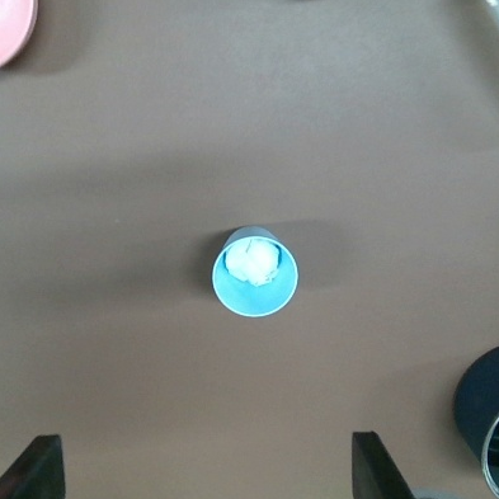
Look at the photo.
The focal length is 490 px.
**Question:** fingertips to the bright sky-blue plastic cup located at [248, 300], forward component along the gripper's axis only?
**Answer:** 32.7 centimetres.

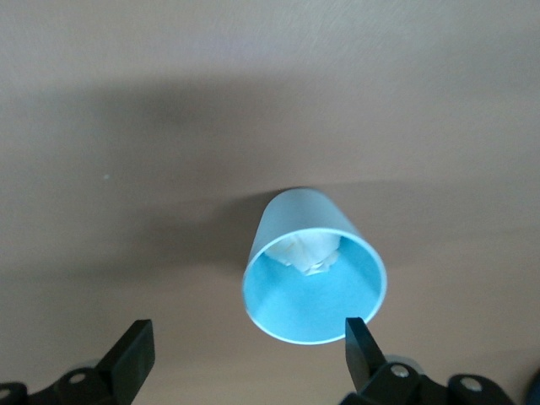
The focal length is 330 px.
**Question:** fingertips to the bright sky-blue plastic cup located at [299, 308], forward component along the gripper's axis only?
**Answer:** 4.8 centimetres.

